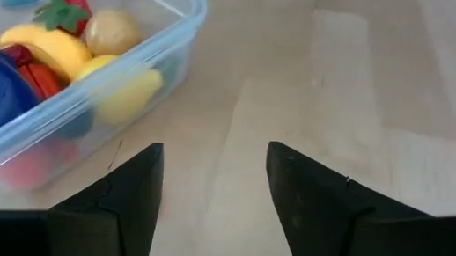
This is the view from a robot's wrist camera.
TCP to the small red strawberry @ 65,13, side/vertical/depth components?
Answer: 9.9 cm to the left, 4.9 cm up, 12.2 cm forward
